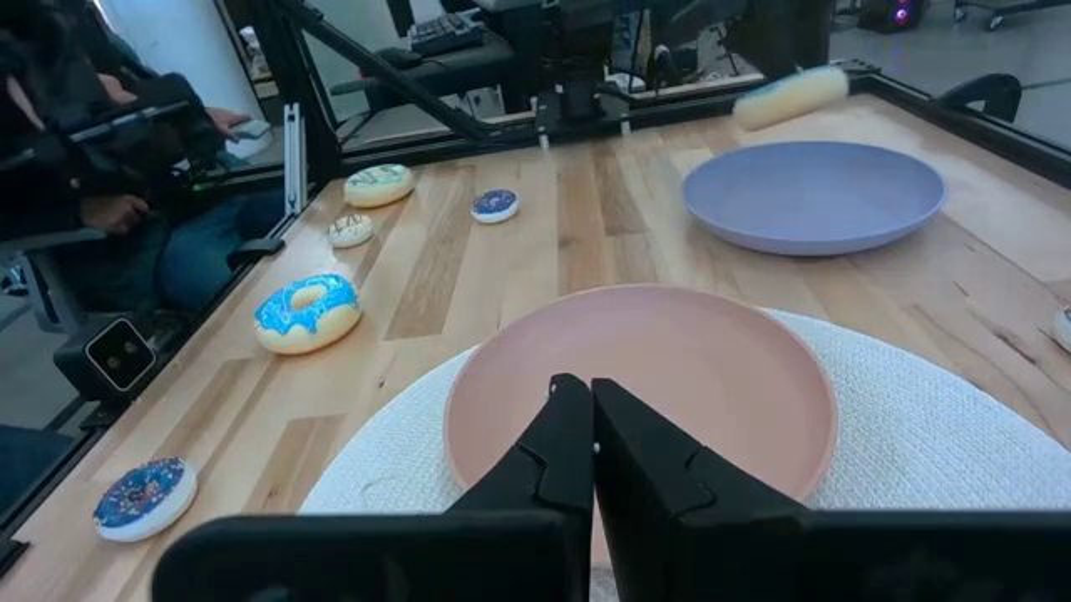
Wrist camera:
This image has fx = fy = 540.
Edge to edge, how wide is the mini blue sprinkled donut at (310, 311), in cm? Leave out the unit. 8
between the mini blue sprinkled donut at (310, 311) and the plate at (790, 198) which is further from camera plate
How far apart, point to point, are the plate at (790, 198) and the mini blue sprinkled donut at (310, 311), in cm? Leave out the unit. 41
